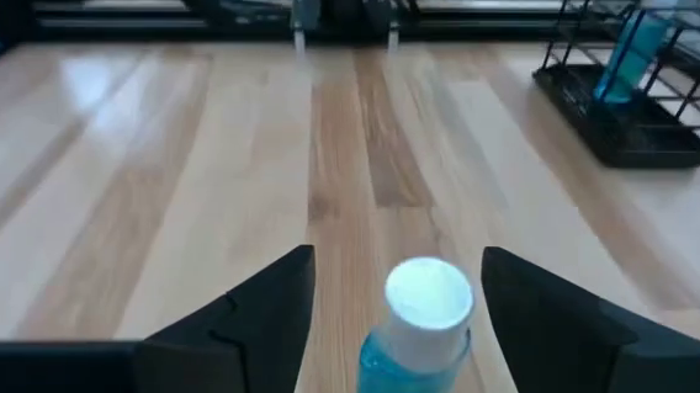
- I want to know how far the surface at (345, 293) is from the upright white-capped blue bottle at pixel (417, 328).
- About 11.5 cm.
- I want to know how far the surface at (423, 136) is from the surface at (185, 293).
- About 20.7 cm.
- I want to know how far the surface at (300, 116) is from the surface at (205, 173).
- About 9.8 cm.
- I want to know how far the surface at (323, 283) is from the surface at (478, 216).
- About 10.8 cm.
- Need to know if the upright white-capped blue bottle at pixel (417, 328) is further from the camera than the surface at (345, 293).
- No.
